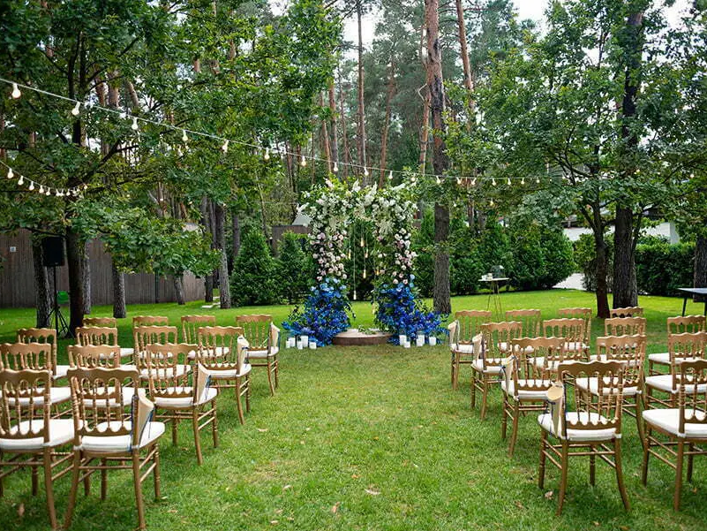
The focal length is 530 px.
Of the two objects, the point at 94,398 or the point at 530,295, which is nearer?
the point at 94,398

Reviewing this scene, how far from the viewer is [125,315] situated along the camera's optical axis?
1439 centimetres

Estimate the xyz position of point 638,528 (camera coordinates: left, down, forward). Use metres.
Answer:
(-1.76, 1.62, 3.29)

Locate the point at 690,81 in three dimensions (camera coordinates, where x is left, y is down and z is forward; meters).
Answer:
(-6.10, -3.32, 9.64)

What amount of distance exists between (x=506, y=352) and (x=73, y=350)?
3.97 metres

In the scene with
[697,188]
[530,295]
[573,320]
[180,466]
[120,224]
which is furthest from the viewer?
[530,295]

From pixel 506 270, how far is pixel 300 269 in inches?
278

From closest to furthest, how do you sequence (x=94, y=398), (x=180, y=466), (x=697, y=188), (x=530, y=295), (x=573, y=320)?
(x=94, y=398) → (x=180, y=466) → (x=573, y=320) → (x=697, y=188) → (x=530, y=295)

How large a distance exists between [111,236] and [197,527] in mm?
6477

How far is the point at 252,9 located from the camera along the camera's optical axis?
790 inches

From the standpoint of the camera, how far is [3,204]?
30.7ft

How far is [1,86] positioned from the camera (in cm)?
803

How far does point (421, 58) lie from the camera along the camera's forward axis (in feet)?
74.0

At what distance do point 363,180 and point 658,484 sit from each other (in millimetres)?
23153

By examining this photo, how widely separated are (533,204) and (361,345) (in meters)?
3.97

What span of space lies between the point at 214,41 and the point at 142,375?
775cm

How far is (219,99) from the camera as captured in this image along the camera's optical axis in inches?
389

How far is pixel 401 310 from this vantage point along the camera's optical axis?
32.3ft

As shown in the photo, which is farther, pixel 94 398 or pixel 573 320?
pixel 573 320

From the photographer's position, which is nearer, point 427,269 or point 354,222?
point 354,222

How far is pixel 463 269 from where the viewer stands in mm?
17962

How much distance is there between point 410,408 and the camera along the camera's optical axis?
19.2 ft

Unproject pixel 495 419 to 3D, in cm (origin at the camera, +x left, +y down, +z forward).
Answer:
(-146, 158, 547)
